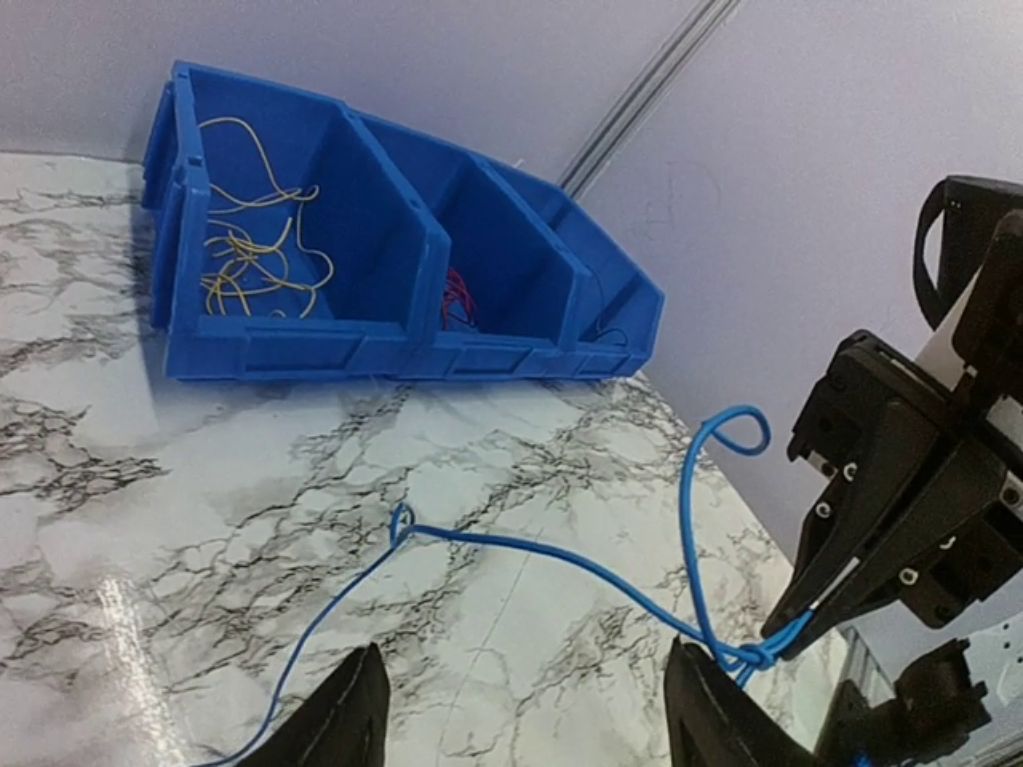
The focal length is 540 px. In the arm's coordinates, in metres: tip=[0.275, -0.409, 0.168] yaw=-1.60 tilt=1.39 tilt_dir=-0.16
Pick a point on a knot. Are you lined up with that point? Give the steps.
Knot: pixel (403, 518)
Going straight down, the gripper lands: below the image
Error right in the image ≈ 0.022 m
Error up in the image ≈ 0.156 m
Image right, in the arm's axes = (cos(yaw), sin(yaw)) = (cos(-1.60), sin(-1.60)) = (-0.029, -1.000)
Image up, in the arm's axes = (-sin(yaw), cos(yaw)) = (1.000, -0.029)
Move = error right × image right + error up × image up = 0.022 × (-0.029, -1.000) + 0.156 × (1.000, -0.029) = (0.155, -0.027) m
New position = tip + move = (0.275, -0.409) + (0.155, -0.027) = (0.430, -0.436) m
Length of the move = √(0.155² + (-0.027)²) = 0.157 m
Lined up (within 0.02 m)? 0.157 ≥ 0.02, so no
